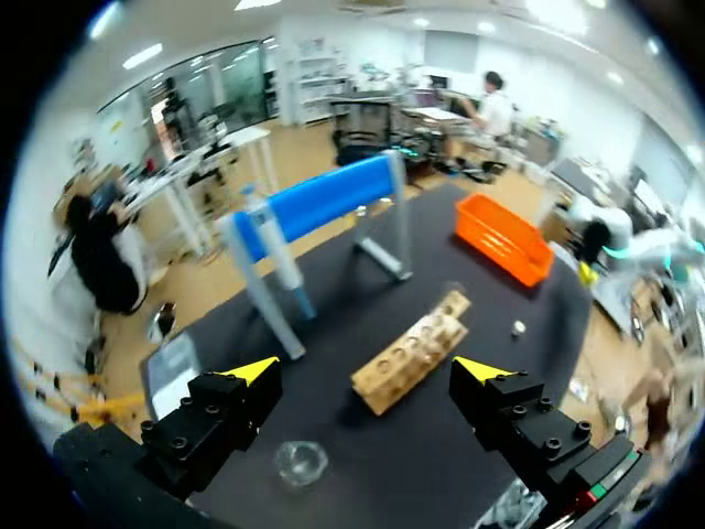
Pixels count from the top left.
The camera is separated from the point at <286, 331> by 14.2 inches.
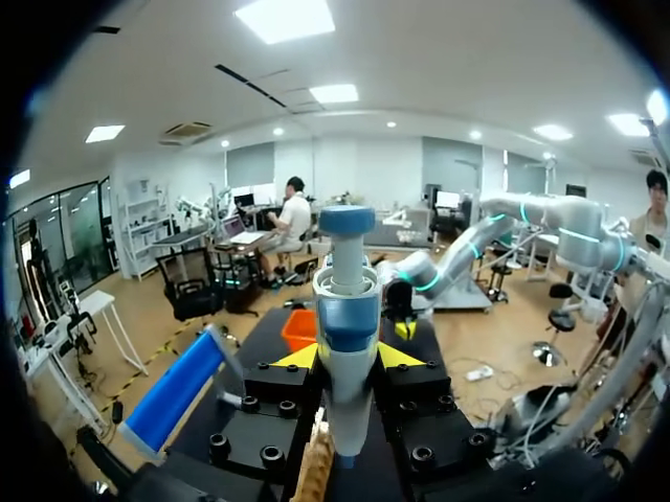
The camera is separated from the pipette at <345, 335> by 3.0 inches.
